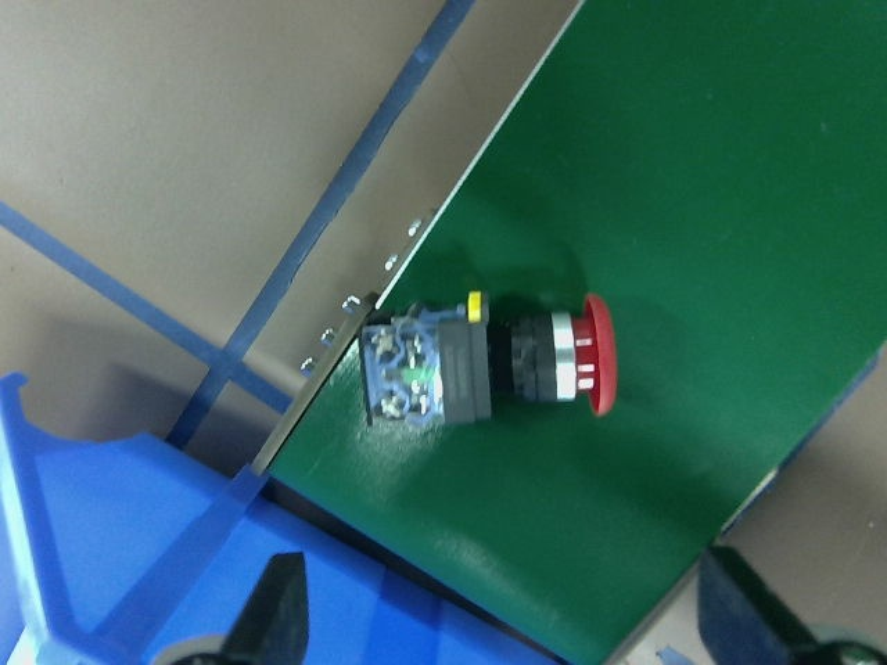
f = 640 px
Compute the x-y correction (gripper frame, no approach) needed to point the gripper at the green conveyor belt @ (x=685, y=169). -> 6.4 cm right; 10.5 cm up.
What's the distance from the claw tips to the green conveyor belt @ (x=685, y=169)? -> Around 13.7 cm.
